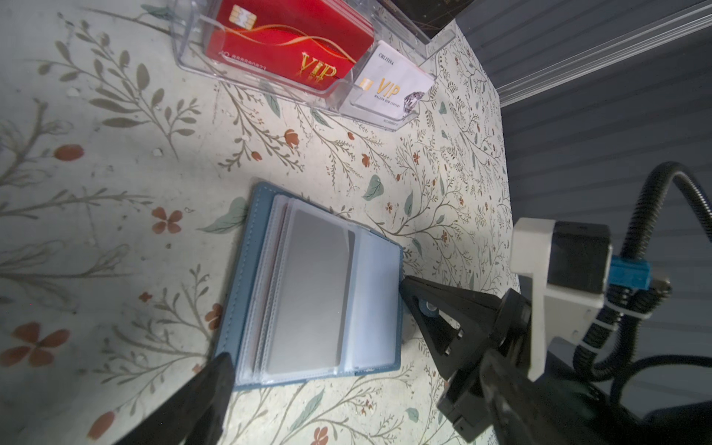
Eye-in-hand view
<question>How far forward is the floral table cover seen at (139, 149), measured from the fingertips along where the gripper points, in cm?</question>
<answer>5.3 cm.</answer>
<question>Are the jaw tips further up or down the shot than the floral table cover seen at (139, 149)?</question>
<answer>Down.</answer>
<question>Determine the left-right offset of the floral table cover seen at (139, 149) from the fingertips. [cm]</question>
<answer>9.5 cm left.</answer>
